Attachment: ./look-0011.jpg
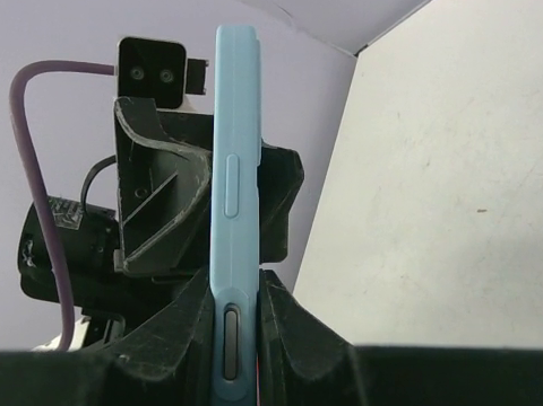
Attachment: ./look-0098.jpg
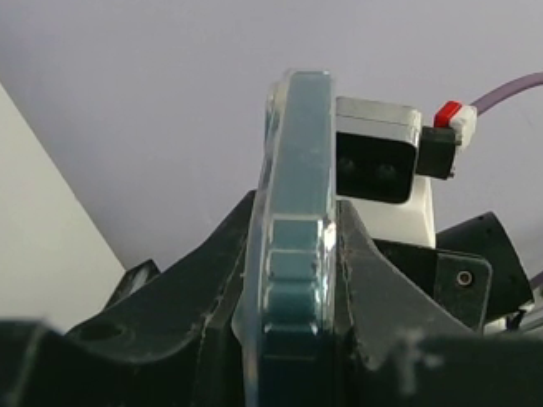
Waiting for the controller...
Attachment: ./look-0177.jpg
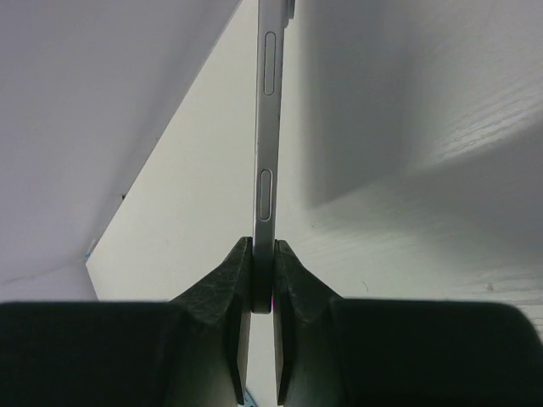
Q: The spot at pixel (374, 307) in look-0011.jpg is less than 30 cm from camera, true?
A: nope
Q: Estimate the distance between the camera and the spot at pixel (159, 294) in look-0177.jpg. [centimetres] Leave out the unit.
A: 45.7
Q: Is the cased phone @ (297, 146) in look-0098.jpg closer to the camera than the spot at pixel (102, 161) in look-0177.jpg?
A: yep
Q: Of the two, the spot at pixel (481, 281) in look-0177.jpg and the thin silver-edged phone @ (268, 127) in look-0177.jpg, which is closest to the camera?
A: thin silver-edged phone @ (268, 127) in look-0177.jpg
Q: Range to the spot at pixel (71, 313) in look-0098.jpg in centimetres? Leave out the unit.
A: 71.3
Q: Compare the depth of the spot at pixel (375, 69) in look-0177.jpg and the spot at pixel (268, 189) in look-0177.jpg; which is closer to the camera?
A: spot at pixel (268, 189) in look-0177.jpg
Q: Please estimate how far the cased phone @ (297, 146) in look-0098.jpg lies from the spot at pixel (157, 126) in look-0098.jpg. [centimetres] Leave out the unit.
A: 74.7
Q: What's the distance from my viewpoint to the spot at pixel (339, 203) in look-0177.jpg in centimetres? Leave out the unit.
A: 17.7
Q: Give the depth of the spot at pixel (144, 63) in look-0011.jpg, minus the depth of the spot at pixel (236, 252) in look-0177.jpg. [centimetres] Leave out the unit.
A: 15.3
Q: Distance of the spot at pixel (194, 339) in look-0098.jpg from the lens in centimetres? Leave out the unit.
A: 7.4
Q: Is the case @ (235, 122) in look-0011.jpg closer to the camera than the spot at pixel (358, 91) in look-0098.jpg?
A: yep
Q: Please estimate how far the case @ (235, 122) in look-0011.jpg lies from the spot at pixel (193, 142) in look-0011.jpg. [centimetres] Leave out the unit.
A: 13.6
